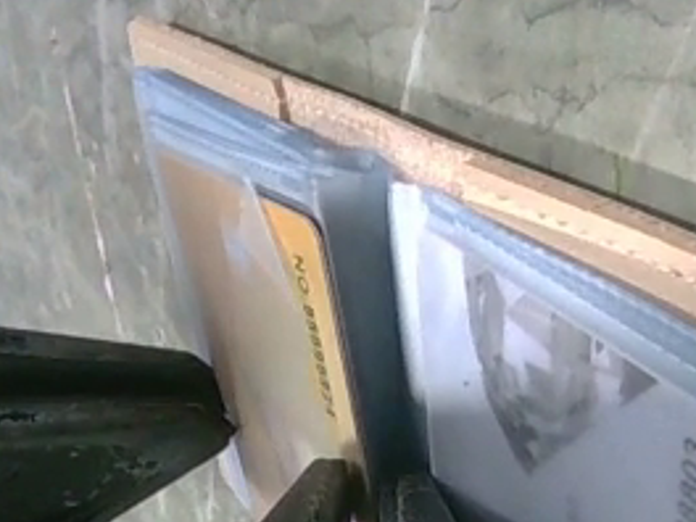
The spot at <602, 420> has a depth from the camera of 10.1 centimeters.
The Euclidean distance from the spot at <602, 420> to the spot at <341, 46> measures 6.5 centimeters.
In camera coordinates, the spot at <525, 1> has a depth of 10.6 centimeters.
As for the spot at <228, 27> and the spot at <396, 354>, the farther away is the spot at <228, 27>.
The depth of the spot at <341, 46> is 14.1 centimeters.
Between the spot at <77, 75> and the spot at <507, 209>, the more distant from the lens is the spot at <77, 75>.
